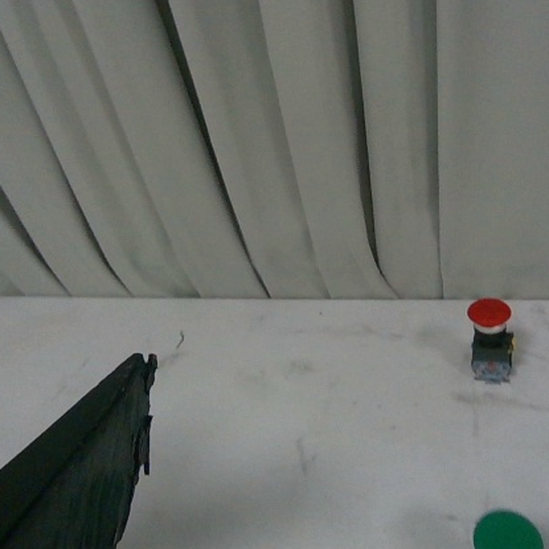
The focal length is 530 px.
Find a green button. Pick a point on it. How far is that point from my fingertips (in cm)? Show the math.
Where the fingertips would meet: at (343, 356), depth ~ 10.0 cm
Green button: at (502, 529), depth ~ 30.2 cm
Forward = object depth - fingertip depth = 30.2 - 10.0 = 20.2 cm
Right of the fingertips ~ 10.8 cm
Down from the fingertips ~ 14.7 cm
Distance = sqrt(forward**2 + right**2 + down**2) = sqrt(20.2**2 + 10.8**2 + 14.7**2) = 27.2 cm
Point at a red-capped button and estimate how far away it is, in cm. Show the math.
Pixel: (490, 311)
Edge pixels: (467, 312), (511, 312)
Apparent size = 511 - 467 = 44 px
True size ~ 3.7 cm
Distance = focal length * true size / apparent size = 530 * 3.7 / 44 = 44.6 cm
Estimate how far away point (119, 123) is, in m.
0.617
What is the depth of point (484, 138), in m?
0.482
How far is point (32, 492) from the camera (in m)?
0.066
